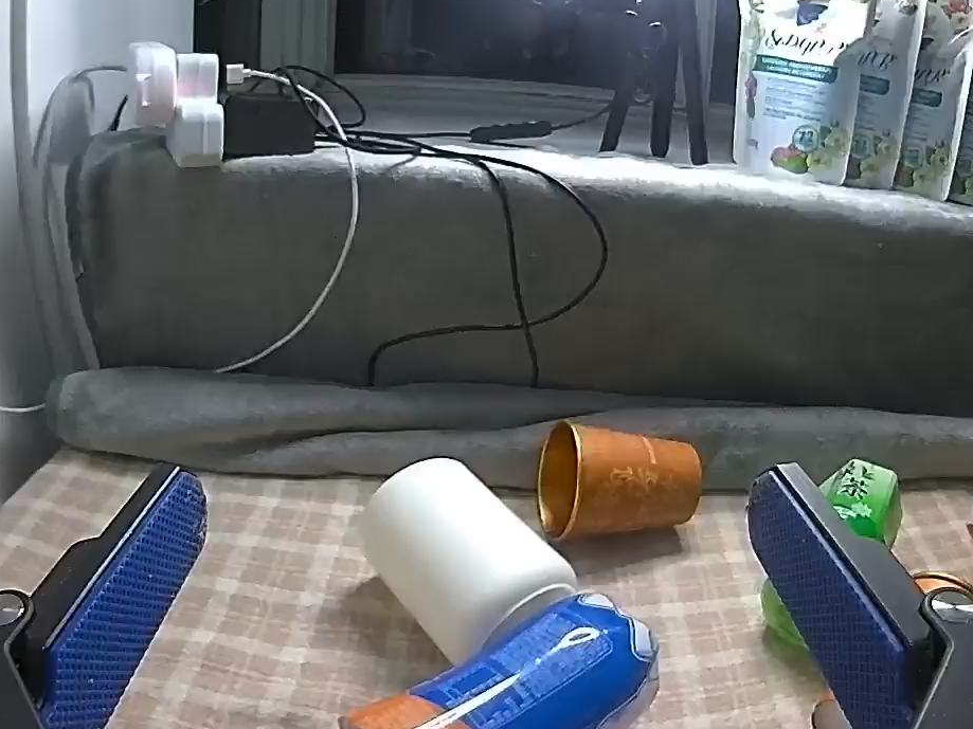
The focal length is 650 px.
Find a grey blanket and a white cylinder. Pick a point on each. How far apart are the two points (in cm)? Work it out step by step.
Grey blanket: at (239, 425), depth ≈ 38.7 cm
White cylinder: at (439, 540), depth ≈ 27.0 cm
Difference in the image plane ≈ 13.6 cm
Depth difference = 38.7 - 27.0 = 11.7 cm
Straight-line distance = √(difference in the image plane² + depth difference²) = √(13.6² + 11.7²) = 17.9 cm
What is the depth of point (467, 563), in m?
0.258
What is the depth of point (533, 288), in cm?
40.4
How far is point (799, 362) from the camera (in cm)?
41.8
